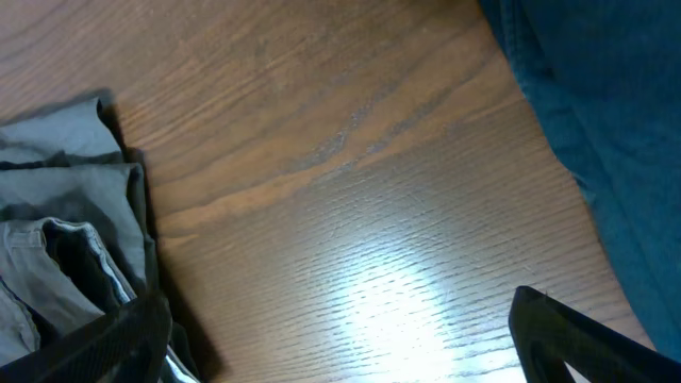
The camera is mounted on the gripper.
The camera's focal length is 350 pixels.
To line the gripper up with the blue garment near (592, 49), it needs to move 12.6 cm to the right.
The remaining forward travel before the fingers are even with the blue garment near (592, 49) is 11.3 cm.
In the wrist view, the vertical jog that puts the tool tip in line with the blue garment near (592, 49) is 6.4 cm up.
